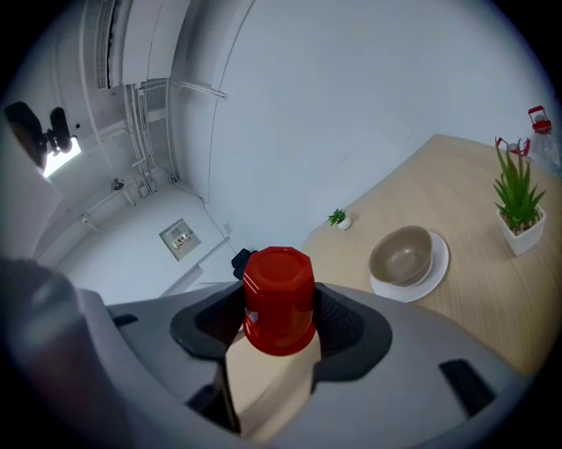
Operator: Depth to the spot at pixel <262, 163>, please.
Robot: around 102.9 cm
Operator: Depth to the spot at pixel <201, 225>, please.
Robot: around 204.4 cm
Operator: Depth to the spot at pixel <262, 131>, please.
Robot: around 86.0 cm
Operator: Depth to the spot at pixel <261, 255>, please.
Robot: around 10.1 cm
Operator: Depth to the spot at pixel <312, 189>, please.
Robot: around 90.9 cm
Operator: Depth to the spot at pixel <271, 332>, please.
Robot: around 8.4 cm
